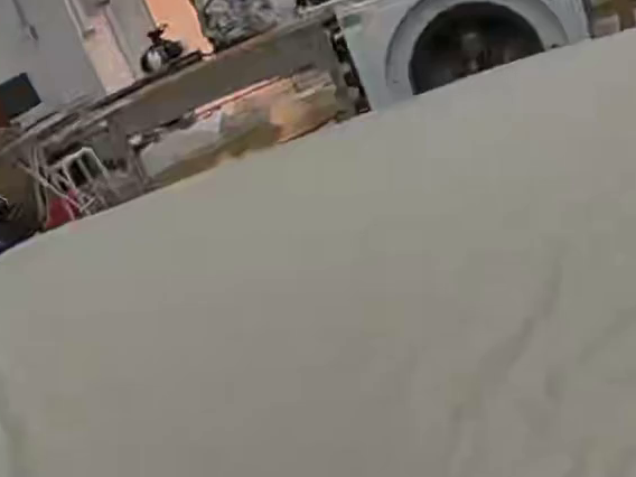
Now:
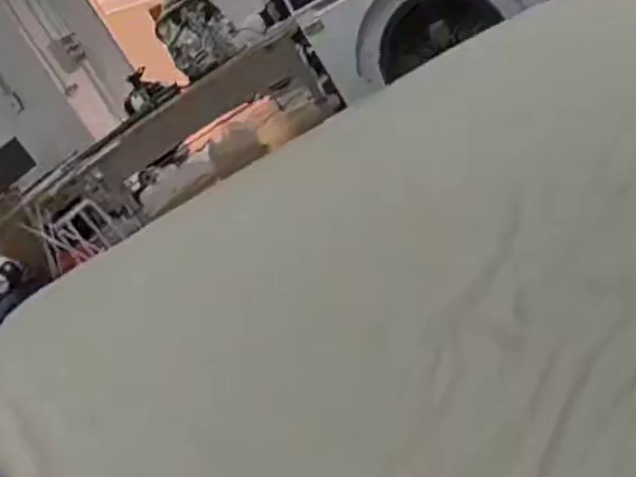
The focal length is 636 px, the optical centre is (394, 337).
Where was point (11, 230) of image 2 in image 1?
[6, 165]
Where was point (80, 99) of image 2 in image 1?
[96, 45]
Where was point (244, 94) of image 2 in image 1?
[266, 72]
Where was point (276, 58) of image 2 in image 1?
[304, 43]
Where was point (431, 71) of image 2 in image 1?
[467, 90]
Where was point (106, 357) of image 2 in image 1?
[94, 335]
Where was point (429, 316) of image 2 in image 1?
[455, 372]
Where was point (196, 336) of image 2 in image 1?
[195, 334]
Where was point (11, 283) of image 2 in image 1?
out of view
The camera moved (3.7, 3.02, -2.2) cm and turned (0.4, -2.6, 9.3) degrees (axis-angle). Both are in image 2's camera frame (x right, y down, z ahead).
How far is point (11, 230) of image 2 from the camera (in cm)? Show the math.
In image 1: (6, 165)
Lens distortion: too large to triangulate
Estimated depth ≈ 438.6 cm
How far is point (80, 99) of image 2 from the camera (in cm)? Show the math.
In image 1: (96, 45)
Lens distortion: too large to triangulate
Estimated depth ≈ 579.2 cm
